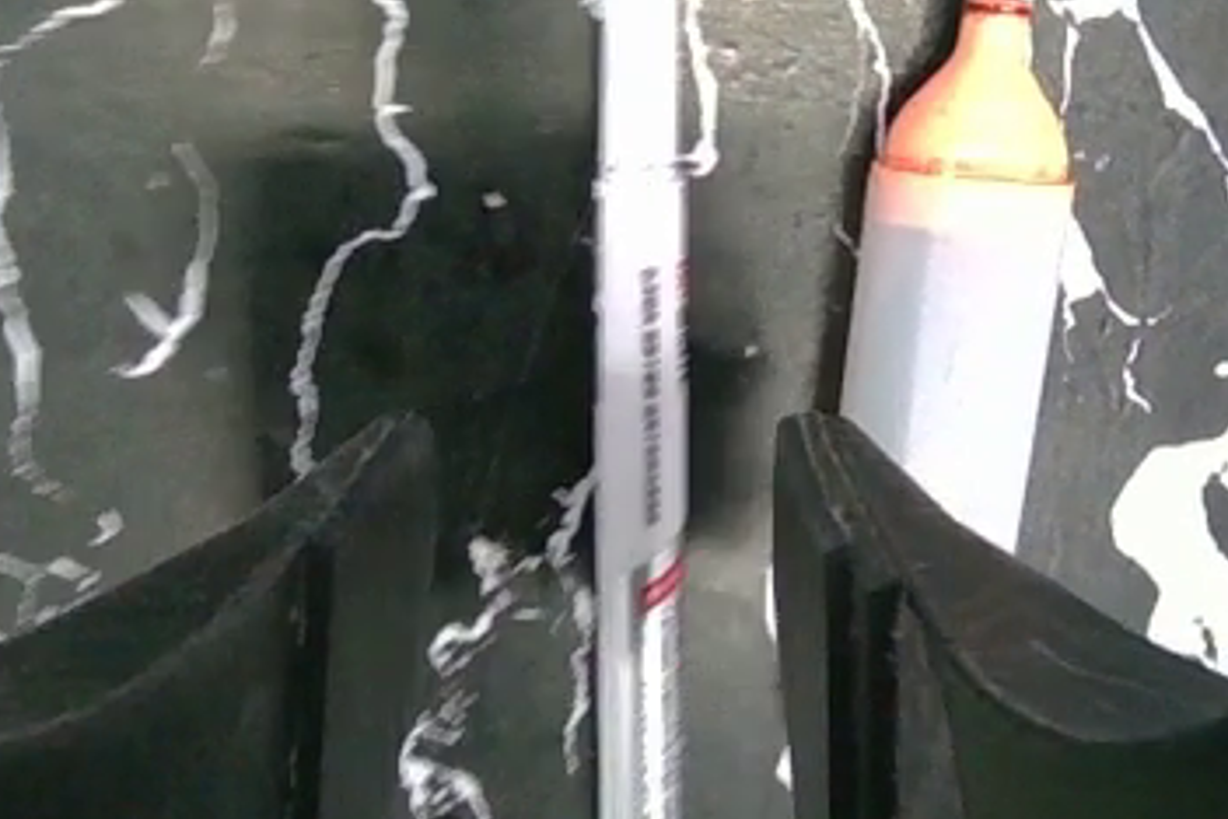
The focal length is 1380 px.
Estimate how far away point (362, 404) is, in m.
0.163
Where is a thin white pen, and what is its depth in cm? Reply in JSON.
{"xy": [645, 309], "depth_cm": 15.7}
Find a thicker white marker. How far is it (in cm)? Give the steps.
Pixel: (956, 323)
Endpoints: (864, 229), (1061, 259)
Apparent span = √((1061 - 864)² + (259 - 229)²) = 199 px
True span ≈ 2.3 cm
Depth = focal length × true span / apparent span = 1380 × 2.3 / 199 = 15.9 cm
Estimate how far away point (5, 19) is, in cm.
14.8
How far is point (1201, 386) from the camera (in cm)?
17.7
